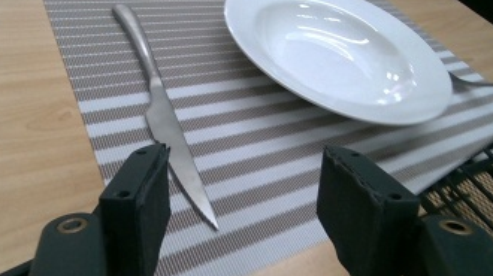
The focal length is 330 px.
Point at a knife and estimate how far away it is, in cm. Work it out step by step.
Position in the image: (165, 114)
Edge pixels: (147, 124), (175, 113)
Apparent span = √((175 - 147)² + (124 - 113)²) = 30 px
Actual span ≈ 2.2 cm
Depth = focal length · actual span / apparent span = 330 · 2.2 / 30 = 24.2 cm
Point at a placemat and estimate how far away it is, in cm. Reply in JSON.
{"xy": [266, 152], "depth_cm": 23.3}
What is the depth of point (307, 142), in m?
0.249
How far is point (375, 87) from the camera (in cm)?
30.3
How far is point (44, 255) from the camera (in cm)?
6.3
